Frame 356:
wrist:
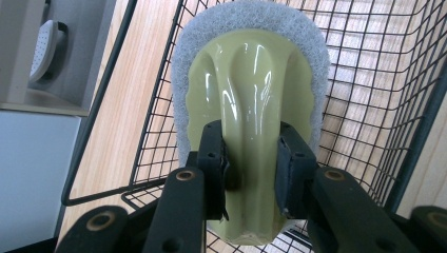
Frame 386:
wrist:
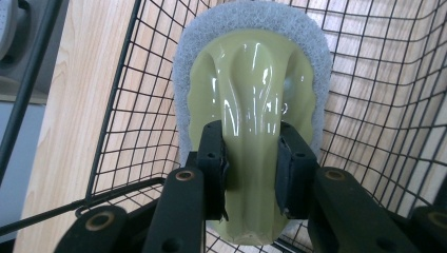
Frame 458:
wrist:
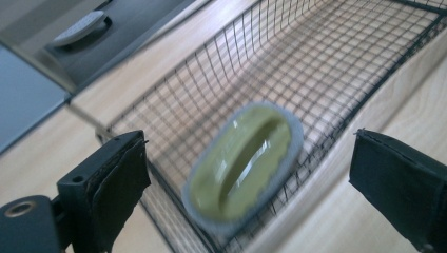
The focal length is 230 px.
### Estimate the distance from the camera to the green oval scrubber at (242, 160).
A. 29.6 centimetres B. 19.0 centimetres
B

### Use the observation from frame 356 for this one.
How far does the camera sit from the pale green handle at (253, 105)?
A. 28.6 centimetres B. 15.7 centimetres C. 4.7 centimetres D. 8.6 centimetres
D

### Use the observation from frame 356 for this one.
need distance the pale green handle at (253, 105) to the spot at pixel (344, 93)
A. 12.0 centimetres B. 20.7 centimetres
A

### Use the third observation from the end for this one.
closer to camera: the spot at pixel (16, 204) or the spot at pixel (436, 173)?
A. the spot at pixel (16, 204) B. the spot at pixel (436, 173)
B

